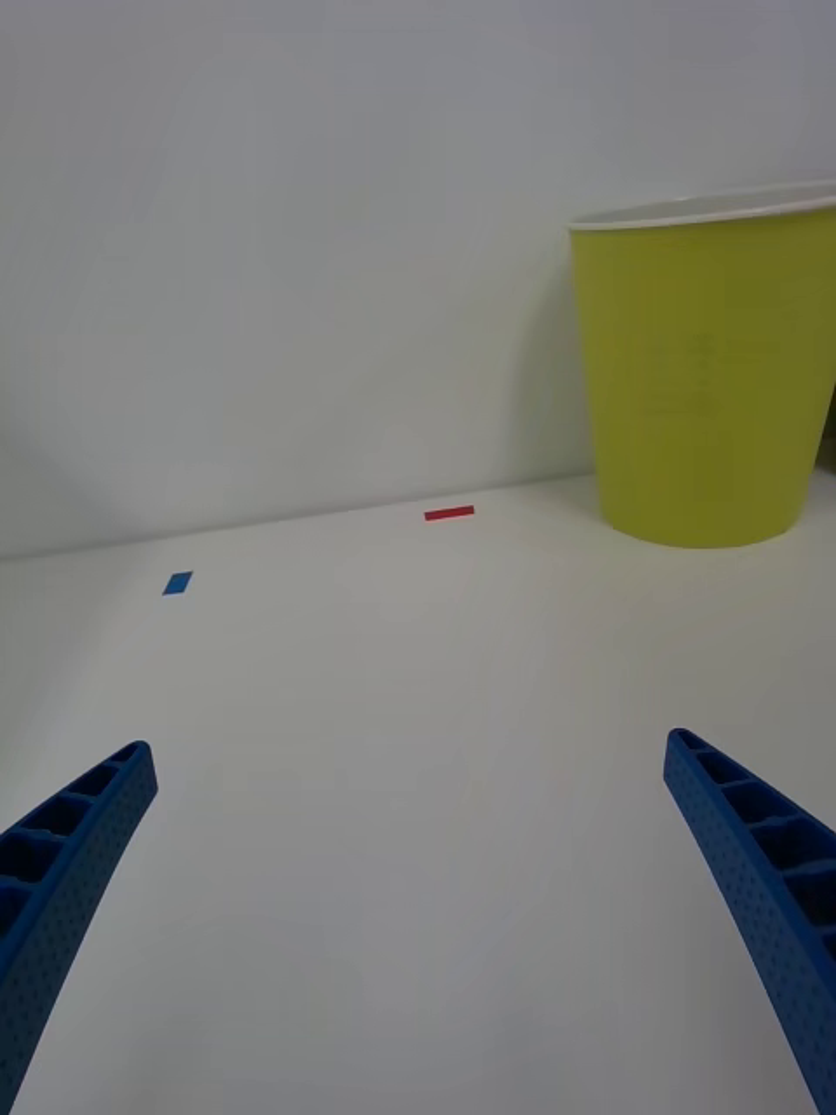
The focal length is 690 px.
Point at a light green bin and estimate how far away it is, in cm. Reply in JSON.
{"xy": [706, 384], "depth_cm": 44.8}
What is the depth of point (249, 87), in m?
0.50
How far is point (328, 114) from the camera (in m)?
0.51
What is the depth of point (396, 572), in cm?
55.4
